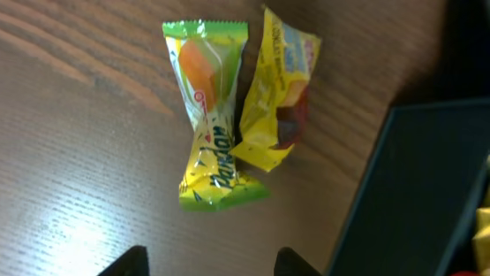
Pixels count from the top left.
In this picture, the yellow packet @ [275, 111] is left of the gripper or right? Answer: Right
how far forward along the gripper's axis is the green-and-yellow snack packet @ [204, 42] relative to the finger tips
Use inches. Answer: About 5.1 in
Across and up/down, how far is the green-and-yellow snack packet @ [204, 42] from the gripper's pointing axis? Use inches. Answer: 0.1 in to the left and 2.3 in up
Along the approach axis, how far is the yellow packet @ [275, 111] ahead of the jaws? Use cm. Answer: About 10.8 cm
